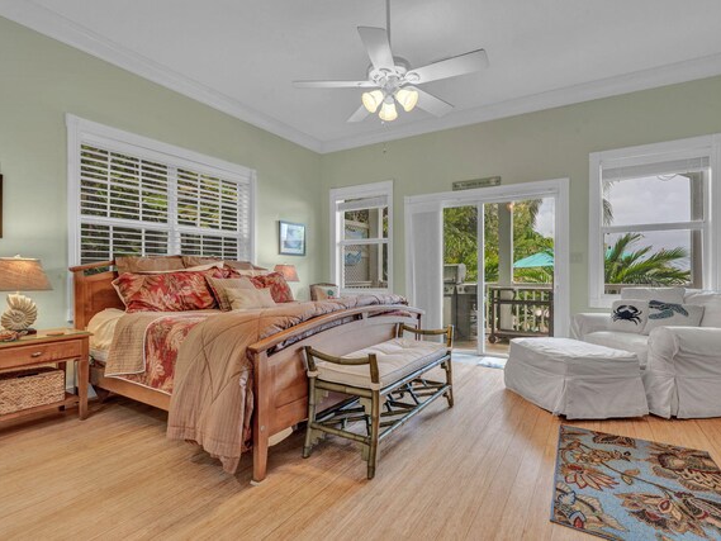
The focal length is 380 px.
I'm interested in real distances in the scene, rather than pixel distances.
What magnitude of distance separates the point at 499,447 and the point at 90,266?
3.28 m

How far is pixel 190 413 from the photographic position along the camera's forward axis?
1.97 meters

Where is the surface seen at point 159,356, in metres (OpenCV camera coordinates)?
(-1.24, 0.53, 2.37)

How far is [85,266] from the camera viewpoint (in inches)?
120

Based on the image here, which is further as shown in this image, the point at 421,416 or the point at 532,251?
the point at 532,251

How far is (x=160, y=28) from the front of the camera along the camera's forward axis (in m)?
3.10

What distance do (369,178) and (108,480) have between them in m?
4.47

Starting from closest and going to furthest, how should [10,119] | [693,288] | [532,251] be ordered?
1. [10,119]
2. [693,288]
3. [532,251]

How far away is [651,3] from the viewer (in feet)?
9.18

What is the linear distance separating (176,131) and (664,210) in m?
4.98

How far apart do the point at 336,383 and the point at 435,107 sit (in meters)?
2.38

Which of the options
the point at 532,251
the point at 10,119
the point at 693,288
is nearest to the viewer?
the point at 10,119

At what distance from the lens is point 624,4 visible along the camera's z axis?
9.21 feet

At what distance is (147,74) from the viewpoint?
3619 millimetres

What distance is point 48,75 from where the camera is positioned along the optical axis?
9.79ft

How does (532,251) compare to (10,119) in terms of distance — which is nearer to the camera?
(10,119)

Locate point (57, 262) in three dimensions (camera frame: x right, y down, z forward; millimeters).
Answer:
(-2377, -59, 3022)

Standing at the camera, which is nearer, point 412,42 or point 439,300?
point 412,42

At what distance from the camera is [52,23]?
2.95m

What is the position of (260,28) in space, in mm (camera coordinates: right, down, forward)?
(-805, -1944, 3092)

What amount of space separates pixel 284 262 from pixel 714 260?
4596 mm

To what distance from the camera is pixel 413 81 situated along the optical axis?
9.07ft

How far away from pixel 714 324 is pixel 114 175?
17.2ft
